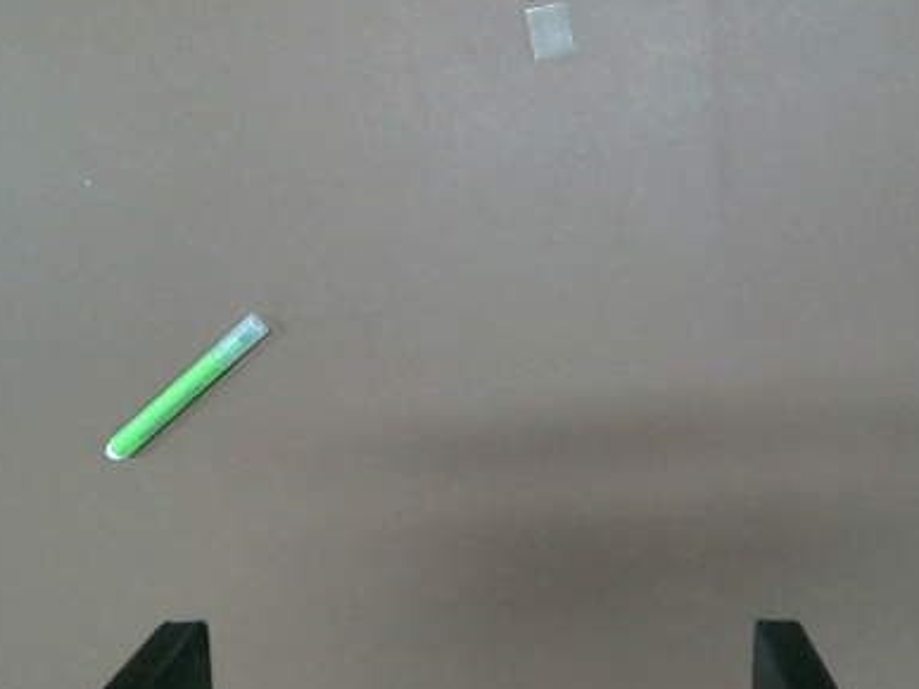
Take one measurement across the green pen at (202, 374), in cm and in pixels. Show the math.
Physical span ≈ 13.6 cm
Endpoints: (109, 459), (262, 320)
Apparent span = √((262 - 109)² + (459 - 320)²) = 207 px
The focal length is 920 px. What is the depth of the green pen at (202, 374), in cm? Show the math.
Depth = focal length × physical span / apparent span = 920 × 13.6 / 207 = 60.4 cm
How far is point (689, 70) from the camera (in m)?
0.530
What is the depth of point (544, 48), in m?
0.537
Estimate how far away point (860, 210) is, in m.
0.529
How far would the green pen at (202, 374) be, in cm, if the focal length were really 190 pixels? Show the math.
Depth = focal length × physical span / apparent span = 190 × 13.6 / 207 = 12.5 cm
